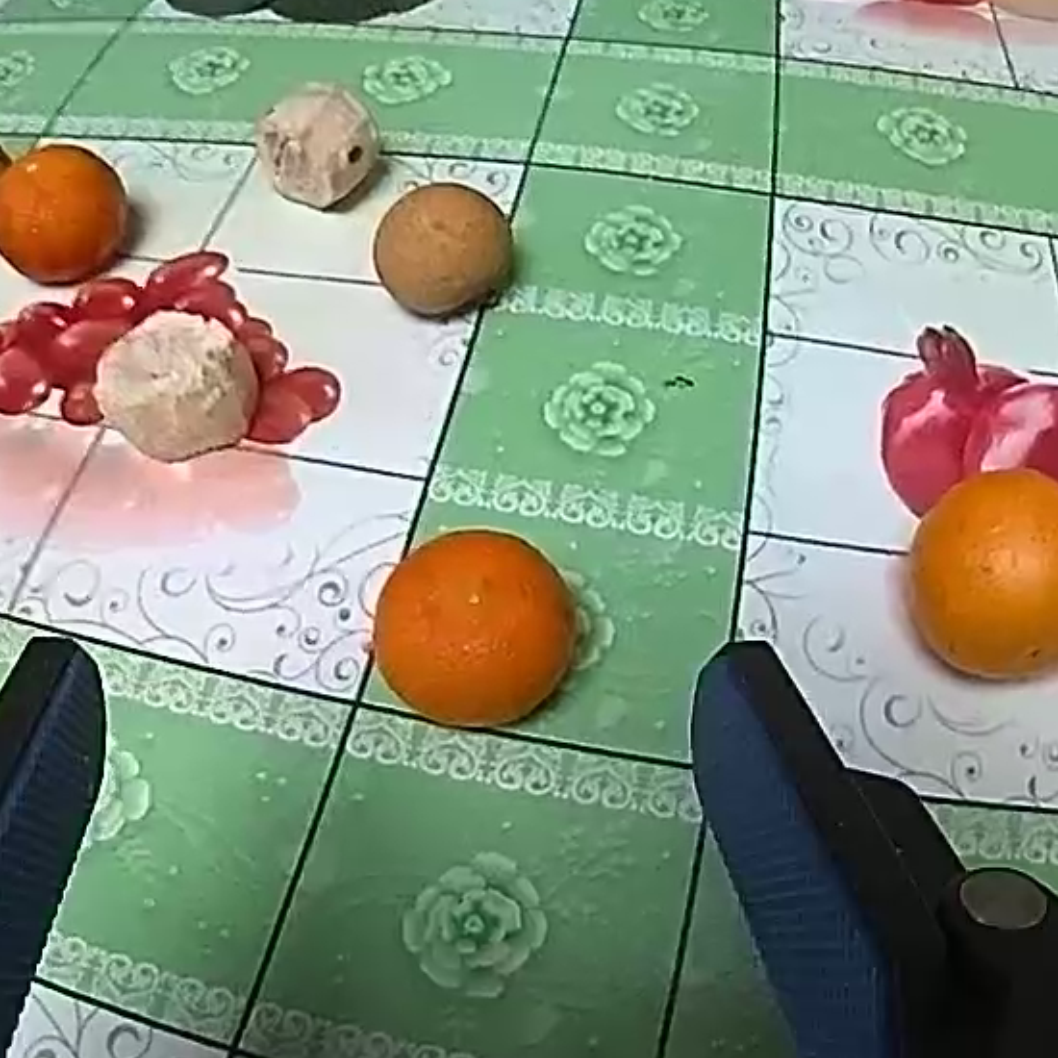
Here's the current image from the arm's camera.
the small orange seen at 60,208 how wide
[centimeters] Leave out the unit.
3.2
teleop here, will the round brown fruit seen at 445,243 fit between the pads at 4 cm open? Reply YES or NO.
YES
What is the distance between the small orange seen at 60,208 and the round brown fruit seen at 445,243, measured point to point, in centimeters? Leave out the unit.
8.8
